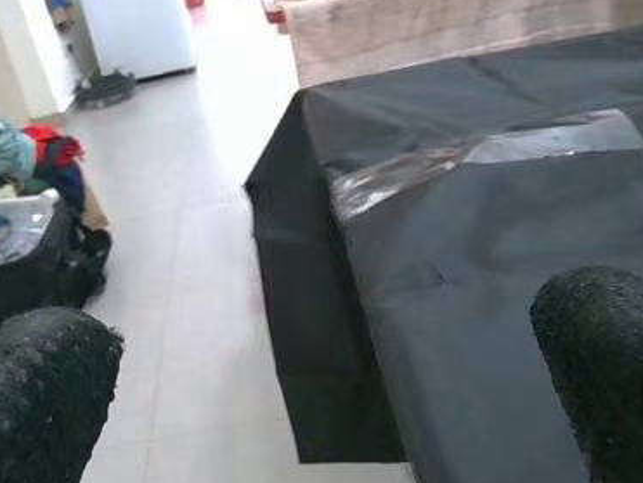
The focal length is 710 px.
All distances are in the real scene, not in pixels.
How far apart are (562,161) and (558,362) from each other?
0.318 m

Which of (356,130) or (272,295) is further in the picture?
(272,295)

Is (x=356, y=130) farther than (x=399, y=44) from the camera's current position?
No

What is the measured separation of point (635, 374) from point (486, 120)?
0.409 meters

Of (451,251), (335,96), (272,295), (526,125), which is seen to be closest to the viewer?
(451,251)

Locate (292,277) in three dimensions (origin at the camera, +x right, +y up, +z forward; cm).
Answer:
(-3.1, -3.8, 71.9)

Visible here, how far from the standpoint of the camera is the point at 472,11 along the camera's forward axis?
1.037 metres

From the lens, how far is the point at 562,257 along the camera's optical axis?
30.8 centimetres

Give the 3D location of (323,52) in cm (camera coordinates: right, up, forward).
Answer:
(0.2, 27.6, 103.8)

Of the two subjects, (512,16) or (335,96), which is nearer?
(335,96)

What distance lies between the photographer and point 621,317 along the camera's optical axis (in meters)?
0.086

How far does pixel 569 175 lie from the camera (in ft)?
1.238

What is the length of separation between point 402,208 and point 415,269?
0.061m

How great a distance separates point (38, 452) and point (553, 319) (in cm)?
6.9

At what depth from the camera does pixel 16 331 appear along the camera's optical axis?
82mm

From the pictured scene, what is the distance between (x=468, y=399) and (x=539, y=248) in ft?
0.342

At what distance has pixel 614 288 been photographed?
9.6cm

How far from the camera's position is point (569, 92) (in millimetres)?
495

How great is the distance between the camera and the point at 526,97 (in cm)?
49.8

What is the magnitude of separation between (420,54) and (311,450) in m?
0.592

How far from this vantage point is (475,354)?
25.7 centimetres

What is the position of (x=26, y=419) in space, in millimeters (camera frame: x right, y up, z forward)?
(-31, -19, 72)

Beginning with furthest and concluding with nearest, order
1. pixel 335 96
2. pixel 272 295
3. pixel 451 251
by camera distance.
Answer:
pixel 272 295 → pixel 335 96 → pixel 451 251
